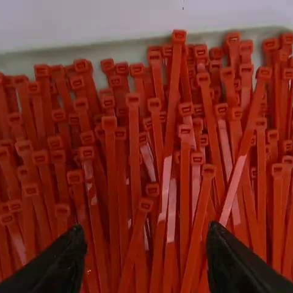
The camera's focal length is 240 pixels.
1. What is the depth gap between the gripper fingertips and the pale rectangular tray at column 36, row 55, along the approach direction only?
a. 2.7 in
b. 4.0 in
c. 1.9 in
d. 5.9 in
b
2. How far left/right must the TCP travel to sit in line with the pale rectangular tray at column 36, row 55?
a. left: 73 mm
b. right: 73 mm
a
